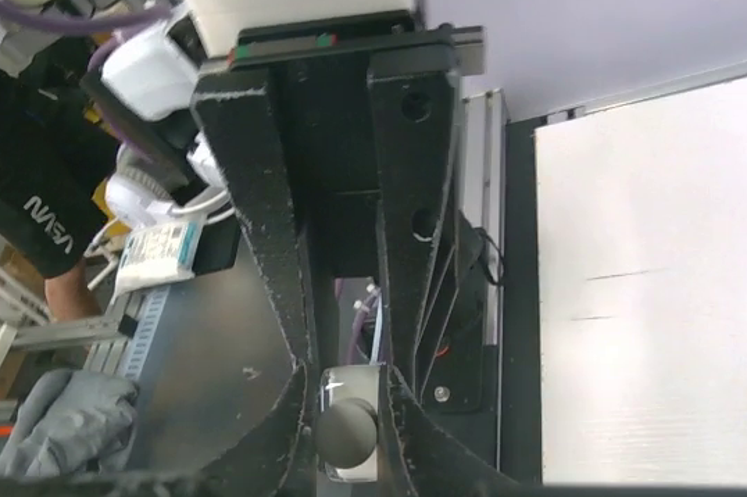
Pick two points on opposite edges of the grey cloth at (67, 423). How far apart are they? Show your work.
Real size ≈ 12.9 cm
Edge pixels: (15, 423), (133, 423)
Size in the image = 133 − 15 = 118 px
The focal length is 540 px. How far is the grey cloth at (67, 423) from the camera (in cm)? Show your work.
Distance = focal length × real size ÷ size in the image = 540 × 12.9 ÷ 118 = 59.0 cm
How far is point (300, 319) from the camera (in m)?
0.169
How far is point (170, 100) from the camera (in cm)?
40.0
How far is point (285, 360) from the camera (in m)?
0.599
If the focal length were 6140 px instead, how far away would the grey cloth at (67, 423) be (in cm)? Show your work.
Distance = focal length × real size ÷ size in the image = 6140 × 12.9 ÷ 118 = 671.2 cm
